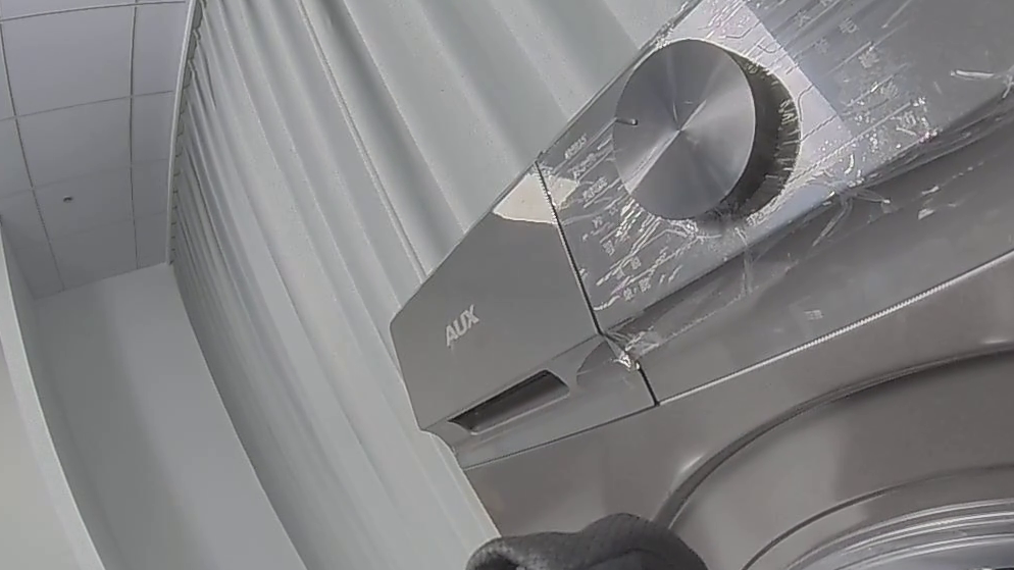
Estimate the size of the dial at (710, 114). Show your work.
Real size ≈ 5.9 cm
Edges: (675, 224), (732, 51)
Size in pixels = √((732 - 675)² + (224 - 51)²) = 182 px
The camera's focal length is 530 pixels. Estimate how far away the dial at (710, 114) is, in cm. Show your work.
Depth = focal length · real size / size in pixels = 530 · 5.9 / 182 = 17.2 cm
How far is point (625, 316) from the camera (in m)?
0.215
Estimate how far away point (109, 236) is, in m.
2.991
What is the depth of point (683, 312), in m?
0.203
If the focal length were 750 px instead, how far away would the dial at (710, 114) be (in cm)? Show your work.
Depth = focal length · real size / size in pixels = 750 · 5.9 / 182 = 24.3 cm
